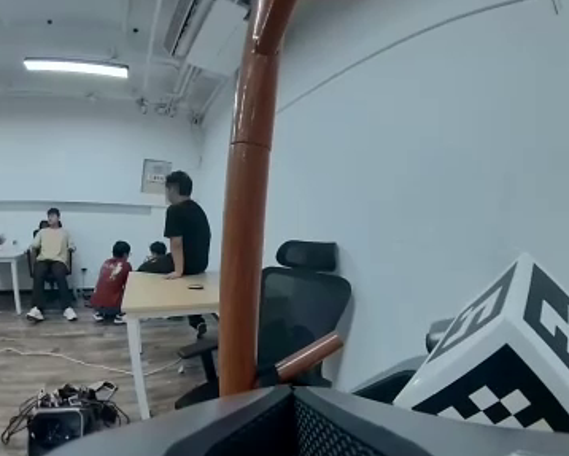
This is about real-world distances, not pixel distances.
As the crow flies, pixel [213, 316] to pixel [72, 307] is 208.5cm.
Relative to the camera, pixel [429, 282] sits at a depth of 78.2cm.
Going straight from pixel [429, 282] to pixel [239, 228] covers 86.2cm.
